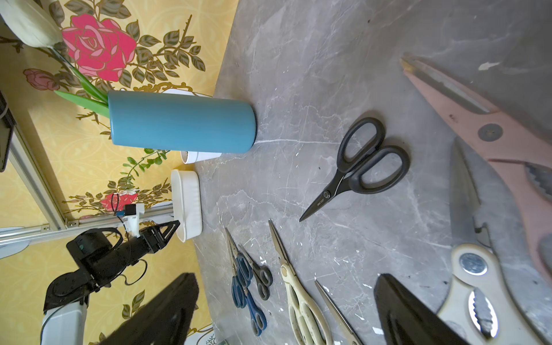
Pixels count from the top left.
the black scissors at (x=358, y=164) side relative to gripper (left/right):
right
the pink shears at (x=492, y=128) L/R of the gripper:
right
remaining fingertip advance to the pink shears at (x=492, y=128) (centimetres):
7.8
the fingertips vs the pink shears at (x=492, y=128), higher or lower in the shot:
lower
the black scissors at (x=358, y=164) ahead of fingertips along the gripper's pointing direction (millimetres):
137
